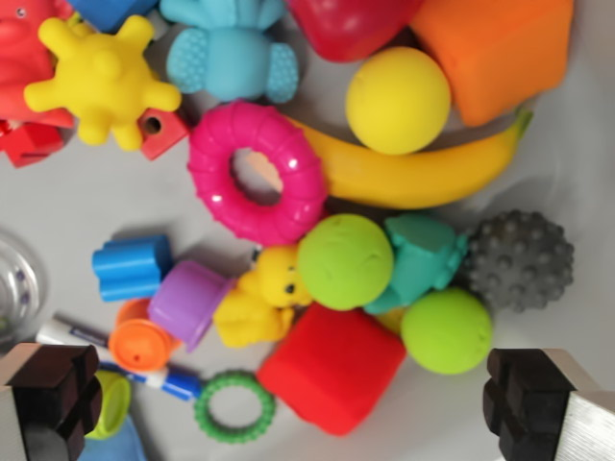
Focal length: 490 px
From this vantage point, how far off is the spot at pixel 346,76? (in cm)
32.2 cm
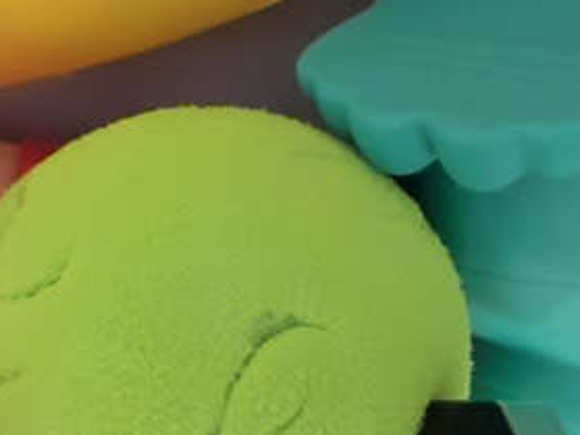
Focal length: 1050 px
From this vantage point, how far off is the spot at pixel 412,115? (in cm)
10.4 cm
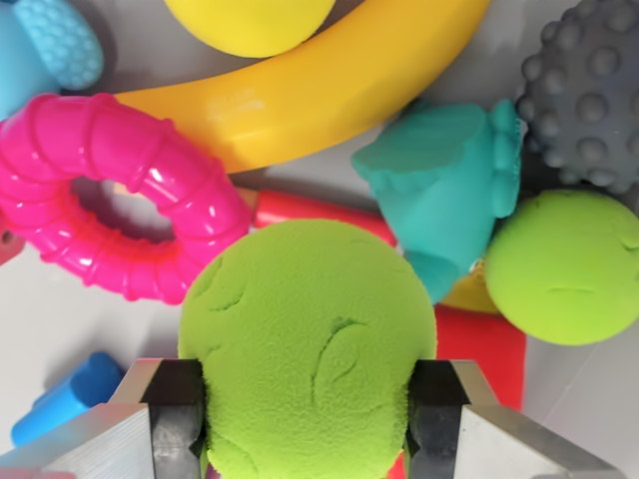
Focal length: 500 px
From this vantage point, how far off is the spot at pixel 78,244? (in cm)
20.1 cm
